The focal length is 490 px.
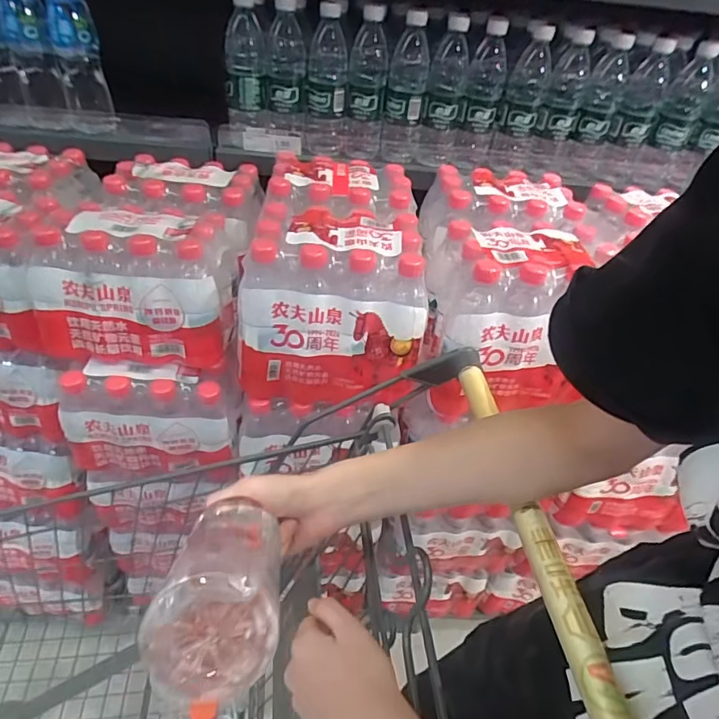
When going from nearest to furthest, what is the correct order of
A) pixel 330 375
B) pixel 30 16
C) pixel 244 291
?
pixel 244 291
pixel 330 375
pixel 30 16

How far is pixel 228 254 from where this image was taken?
737 millimetres

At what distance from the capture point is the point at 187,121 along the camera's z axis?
84.3 cm

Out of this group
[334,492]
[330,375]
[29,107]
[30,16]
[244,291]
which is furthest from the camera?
[29,107]

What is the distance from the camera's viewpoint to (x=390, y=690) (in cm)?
32.4

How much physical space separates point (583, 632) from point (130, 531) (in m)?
0.840

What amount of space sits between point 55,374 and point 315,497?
555 millimetres

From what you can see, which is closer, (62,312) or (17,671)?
(62,312)

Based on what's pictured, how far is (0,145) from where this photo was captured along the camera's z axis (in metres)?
0.838

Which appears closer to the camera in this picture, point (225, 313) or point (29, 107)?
point (225, 313)

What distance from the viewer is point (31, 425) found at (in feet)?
2.628

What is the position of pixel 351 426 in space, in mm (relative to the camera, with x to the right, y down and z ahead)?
(-12, 103, 756)

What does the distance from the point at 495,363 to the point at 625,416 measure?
33.7cm

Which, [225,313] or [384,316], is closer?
[384,316]

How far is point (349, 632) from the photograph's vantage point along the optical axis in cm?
37.0

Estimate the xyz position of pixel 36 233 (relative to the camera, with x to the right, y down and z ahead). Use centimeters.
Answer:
(-40.2, -15.8, 61.6)

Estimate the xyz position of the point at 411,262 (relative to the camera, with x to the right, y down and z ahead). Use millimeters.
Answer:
(64, -119, 607)

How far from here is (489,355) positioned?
64.5cm

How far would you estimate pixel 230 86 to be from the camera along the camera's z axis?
80.8 cm

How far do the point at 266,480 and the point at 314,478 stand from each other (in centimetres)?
3.9

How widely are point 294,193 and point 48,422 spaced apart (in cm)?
54.1

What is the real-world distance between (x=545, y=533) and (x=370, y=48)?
0.798 m

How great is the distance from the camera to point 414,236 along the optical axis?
66.4cm
